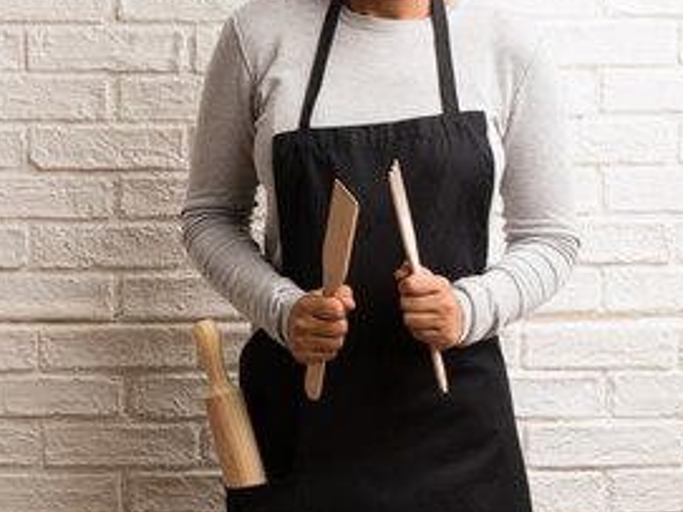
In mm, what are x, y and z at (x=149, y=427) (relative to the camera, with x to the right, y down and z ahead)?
(-324, 291, 2670)

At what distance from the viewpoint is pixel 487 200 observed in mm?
2238

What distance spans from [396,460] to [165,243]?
66 cm

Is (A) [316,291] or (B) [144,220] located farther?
(B) [144,220]

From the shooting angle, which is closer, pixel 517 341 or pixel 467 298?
pixel 467 298

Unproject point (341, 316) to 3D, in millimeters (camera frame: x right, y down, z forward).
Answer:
(-1, 78, 2066)

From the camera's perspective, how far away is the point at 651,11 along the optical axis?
106 inches

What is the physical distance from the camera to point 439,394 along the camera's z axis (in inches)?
87.3

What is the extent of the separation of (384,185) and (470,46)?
10.1 inches

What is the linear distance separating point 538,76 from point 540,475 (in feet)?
2.51

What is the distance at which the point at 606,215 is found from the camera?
2720 mm

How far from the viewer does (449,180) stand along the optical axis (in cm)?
219

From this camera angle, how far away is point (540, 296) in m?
2.25

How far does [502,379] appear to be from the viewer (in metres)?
2.30

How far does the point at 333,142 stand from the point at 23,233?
0.69 m

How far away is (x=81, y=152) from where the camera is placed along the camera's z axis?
8.61 ft

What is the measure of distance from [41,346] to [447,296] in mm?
839

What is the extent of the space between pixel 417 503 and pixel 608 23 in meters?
0.95

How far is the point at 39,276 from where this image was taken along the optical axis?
2629 millimetres

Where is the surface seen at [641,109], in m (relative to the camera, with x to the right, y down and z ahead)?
(0.50, -0.25, 2.71)

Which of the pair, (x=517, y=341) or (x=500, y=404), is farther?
(x=517, y=341)
